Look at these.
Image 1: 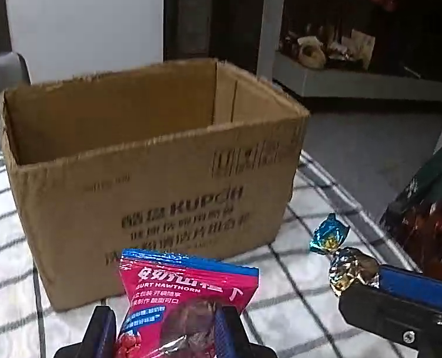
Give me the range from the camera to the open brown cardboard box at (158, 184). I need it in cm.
24.7cm
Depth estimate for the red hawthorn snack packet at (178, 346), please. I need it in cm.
10.8cm
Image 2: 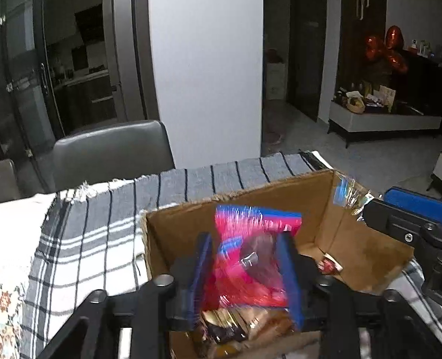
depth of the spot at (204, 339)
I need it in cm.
23.0cm
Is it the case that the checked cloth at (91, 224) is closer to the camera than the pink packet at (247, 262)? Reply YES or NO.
NO
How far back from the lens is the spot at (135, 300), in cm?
7.2cm
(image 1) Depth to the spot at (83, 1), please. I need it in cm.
116.7cm
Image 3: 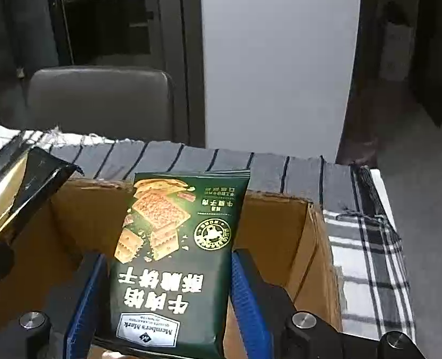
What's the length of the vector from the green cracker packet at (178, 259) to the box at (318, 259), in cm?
13.7cm
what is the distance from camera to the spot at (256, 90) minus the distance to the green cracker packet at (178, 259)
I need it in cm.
119.9cm
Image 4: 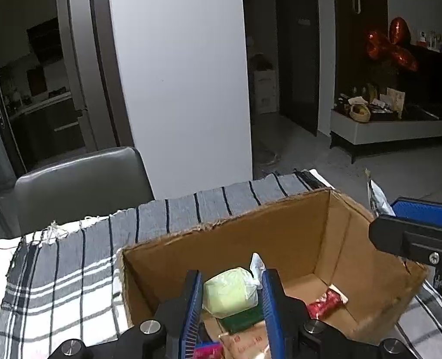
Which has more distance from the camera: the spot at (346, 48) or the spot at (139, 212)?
The spot at (346, 48)
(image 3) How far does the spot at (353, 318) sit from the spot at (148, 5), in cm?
153.1cm
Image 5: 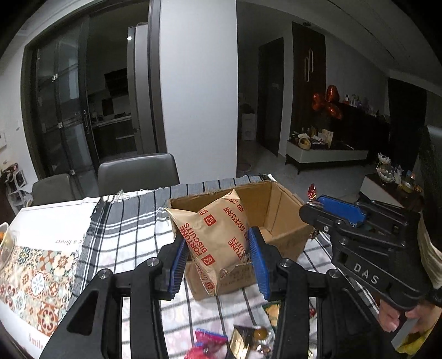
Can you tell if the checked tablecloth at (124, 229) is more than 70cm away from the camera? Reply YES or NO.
NO
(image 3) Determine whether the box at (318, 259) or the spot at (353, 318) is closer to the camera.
The box at (318, 259)
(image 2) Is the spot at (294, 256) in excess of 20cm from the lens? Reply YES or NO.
NO
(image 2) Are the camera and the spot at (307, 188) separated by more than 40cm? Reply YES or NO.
NO
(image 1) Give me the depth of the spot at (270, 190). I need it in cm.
31.8cm
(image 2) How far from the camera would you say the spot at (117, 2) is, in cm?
93.8cm
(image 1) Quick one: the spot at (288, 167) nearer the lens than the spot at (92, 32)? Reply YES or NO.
YES
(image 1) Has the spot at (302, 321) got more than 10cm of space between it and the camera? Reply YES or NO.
YES
